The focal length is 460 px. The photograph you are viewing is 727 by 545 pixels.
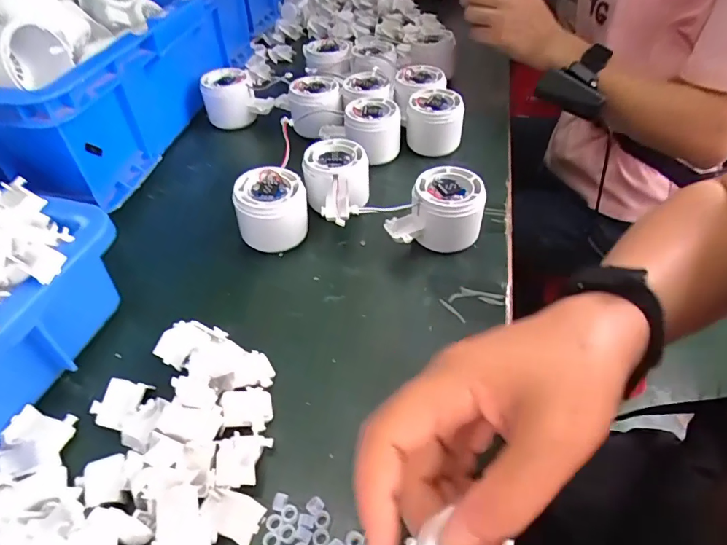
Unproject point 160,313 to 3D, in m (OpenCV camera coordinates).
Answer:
(-0.156, 0.032, 0.355)

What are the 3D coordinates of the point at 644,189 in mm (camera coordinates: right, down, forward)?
(395, -116, 648)

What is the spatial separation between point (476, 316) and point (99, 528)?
26.3cm

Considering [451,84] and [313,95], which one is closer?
[313,95]

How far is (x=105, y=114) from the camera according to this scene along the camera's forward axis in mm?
413

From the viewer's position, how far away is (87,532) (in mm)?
229

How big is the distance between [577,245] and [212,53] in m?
0.561

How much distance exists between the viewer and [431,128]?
0.469 m

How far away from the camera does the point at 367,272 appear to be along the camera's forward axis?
14.81 inches

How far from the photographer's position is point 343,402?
30.2 centimetres

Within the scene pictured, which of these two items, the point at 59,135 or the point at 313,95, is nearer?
the point at 59,135

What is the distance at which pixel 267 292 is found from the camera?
363 millimetres

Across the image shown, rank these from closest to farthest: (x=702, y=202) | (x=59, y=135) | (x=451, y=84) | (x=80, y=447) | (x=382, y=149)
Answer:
(x=80, y=447)
(x=702, y=202)
(x=59, y=135)
(x=382, y=149)
(x=451, y=84)

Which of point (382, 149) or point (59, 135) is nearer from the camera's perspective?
point (59, 135)

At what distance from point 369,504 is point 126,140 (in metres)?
0.412

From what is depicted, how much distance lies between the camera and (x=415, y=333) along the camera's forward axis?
0.335m

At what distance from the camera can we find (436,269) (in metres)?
0.376

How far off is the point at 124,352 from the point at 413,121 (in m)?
0.343

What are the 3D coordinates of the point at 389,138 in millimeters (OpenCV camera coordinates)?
(26, -136, 470)

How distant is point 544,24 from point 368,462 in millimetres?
559

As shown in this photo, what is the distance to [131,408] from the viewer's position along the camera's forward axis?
0.289m

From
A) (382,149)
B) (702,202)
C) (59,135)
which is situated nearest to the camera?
(702,202)

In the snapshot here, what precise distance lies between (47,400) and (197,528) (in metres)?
0.145
